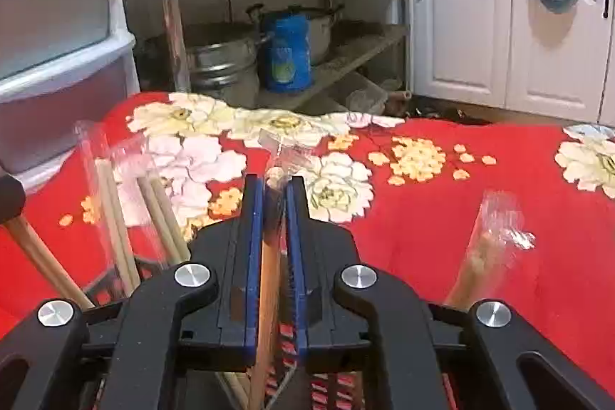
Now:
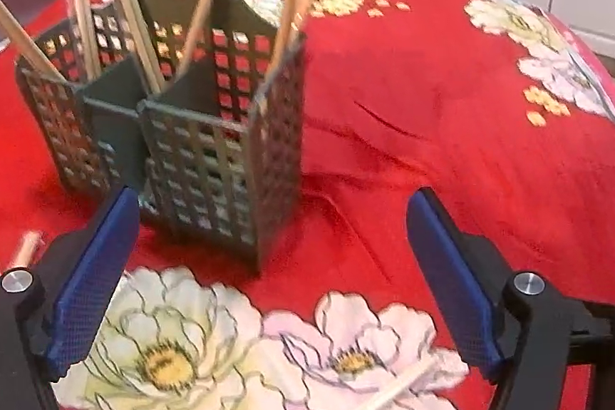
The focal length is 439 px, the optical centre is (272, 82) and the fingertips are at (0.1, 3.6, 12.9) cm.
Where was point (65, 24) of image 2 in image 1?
[107, 279]
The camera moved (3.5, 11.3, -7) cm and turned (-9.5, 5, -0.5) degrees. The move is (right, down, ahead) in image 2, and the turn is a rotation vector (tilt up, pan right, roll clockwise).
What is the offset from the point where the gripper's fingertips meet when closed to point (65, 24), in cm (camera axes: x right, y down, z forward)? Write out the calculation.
Match in image 1: (107, 279)
Lens distortion: too large to triangulate
Depth ~ 28.3 cm
Right of the camera ~ -14.6 cm
Down from the camera ~ -4.1 cm
From the fingertips = (right, down, depth) - fingertips = (-14.6, -4.1, 28.3) - (0.1, 3.6, 12.9) = (-14.7, -7.7, 15.4) cm
If I closed now, would that point be between the fingertips? no
